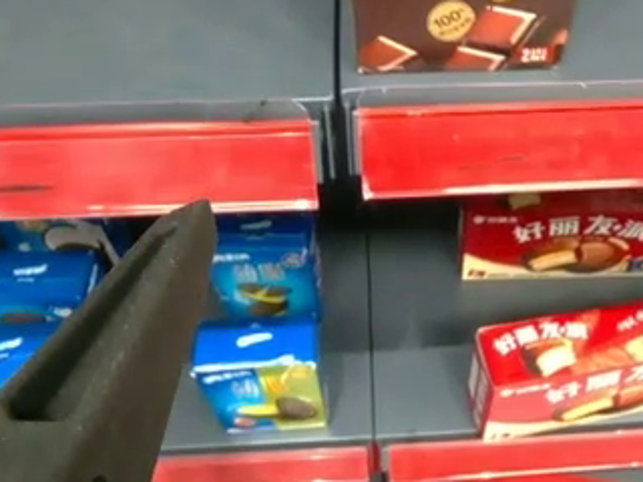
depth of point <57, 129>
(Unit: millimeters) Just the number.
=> 295
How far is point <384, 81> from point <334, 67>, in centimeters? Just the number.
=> 2.7
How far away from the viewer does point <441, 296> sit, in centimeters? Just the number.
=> 69.7
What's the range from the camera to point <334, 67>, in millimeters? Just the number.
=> 299
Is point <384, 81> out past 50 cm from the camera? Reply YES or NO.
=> NO
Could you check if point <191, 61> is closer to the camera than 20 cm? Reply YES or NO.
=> NO
